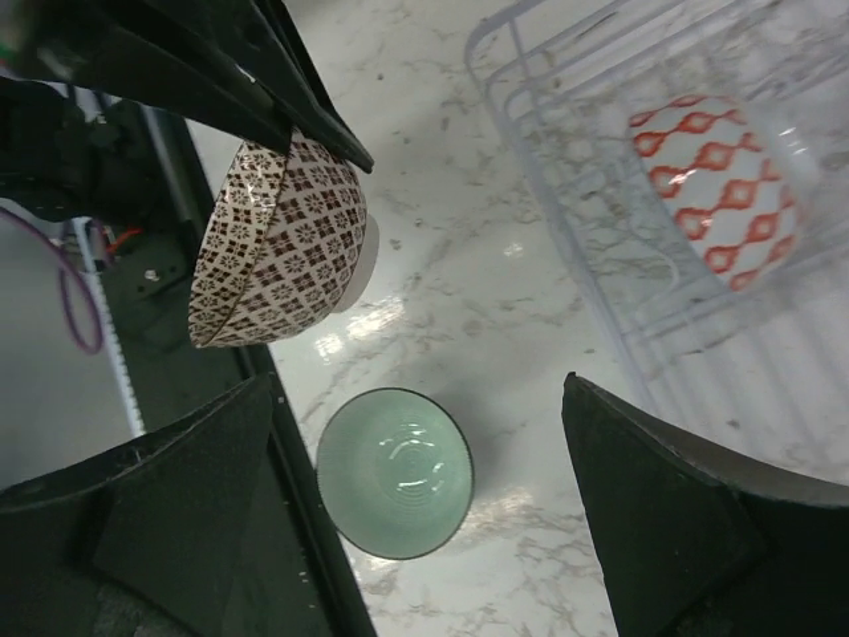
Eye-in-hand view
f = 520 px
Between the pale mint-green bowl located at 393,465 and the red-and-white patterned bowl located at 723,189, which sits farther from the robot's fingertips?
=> The pale mint-green bowl
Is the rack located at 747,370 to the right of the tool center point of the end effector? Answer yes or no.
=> Yes
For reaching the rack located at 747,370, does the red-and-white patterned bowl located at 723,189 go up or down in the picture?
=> Down
